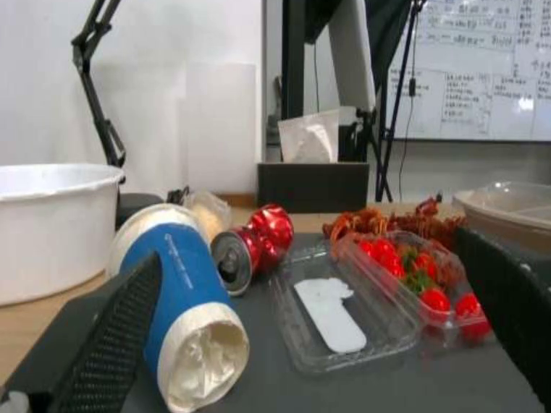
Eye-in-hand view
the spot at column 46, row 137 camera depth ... 80.8 centimetres.
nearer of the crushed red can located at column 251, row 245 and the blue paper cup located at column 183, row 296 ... The blue paper cup.
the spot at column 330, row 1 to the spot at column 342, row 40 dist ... 39.0 centimetres.
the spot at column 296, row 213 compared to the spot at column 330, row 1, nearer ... The spot at column 296, row 213.
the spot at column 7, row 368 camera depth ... 27.0 centimetres.
